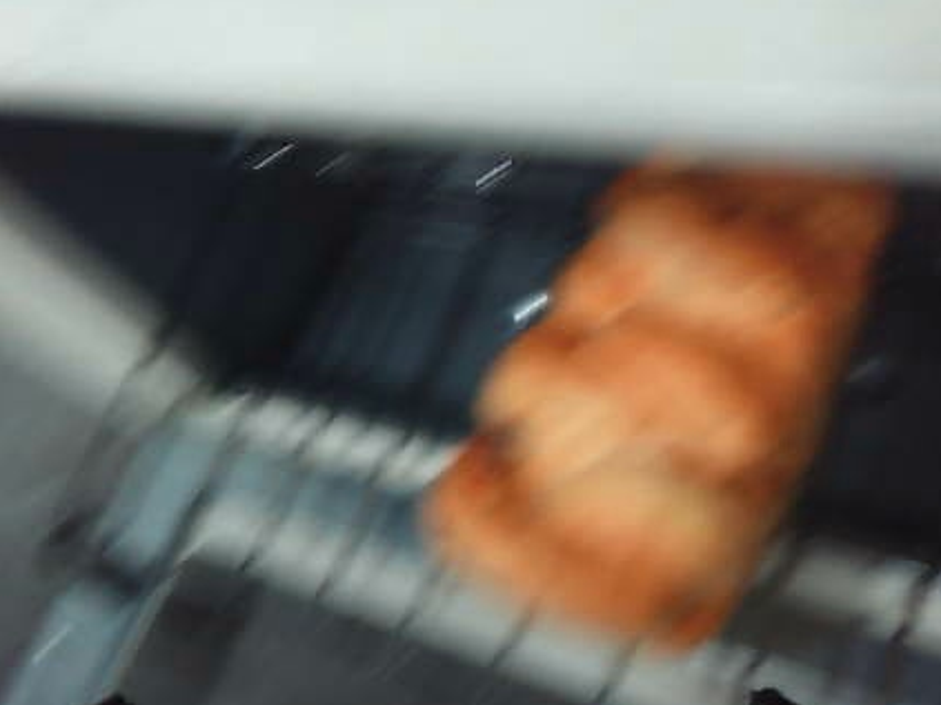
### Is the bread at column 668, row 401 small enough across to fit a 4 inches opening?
yes

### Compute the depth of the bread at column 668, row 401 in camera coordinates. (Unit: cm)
Roughly 16.2 centimeters from the viewpoint.

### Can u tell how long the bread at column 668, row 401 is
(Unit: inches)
Approximately 3.4 inches.

